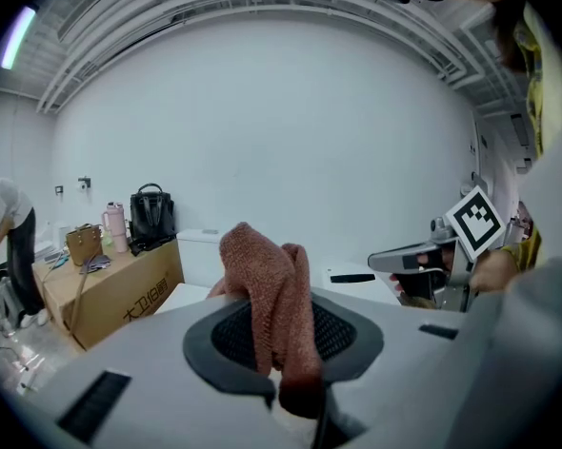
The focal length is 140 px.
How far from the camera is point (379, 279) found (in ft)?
2.487

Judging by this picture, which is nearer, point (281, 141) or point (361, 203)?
point (281, 141)

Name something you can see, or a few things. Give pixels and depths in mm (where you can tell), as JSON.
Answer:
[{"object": "reddish-brown cloth", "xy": [262, 273], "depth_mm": 79}, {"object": "black bag", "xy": [152, 216], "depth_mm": 640}, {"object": "cardboard box", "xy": [110, 291]}]

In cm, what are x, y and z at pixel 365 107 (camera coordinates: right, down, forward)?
(57.2, -79.6, 71.8)

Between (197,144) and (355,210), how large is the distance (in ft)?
3.620

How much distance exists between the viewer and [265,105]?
71.9 centimetres

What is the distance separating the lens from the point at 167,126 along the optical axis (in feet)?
2.325

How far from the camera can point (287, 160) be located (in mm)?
802

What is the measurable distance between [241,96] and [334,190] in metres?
0.846

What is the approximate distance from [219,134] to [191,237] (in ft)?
2.063

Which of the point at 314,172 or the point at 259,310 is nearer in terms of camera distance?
the point at 259,310

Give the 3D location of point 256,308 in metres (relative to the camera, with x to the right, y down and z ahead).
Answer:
(-0.014, 0.048, 0.074)

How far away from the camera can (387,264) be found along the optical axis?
0.575 ft

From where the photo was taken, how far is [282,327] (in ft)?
0.239

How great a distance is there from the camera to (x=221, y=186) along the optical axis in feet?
2.701

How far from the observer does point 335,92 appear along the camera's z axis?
698 mm

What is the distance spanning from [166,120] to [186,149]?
0.313m
